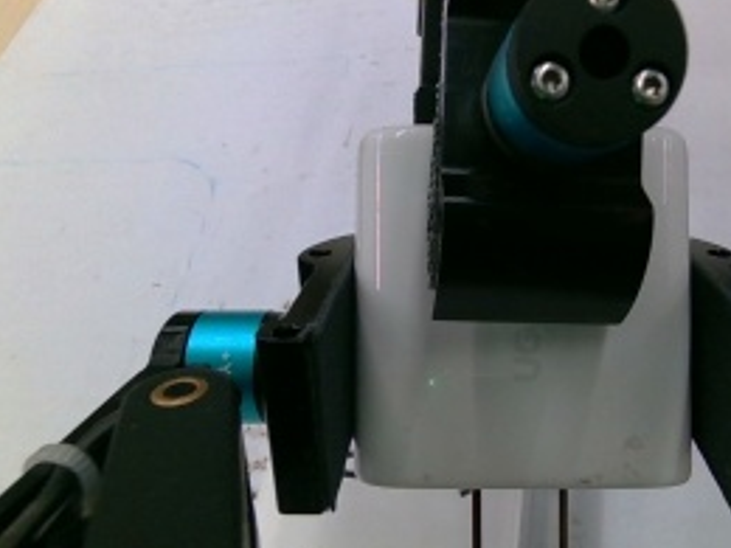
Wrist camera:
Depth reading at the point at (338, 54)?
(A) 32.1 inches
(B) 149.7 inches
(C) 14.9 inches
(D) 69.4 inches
(C) 14.9 inches
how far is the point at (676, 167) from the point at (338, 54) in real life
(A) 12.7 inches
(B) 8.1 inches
(A) 12.7 inches
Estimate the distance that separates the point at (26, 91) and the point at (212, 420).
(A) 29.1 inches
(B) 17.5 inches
(B) 17.5 inches
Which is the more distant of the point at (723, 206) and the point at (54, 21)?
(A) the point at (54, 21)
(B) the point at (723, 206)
(A) the point at (54, 21)
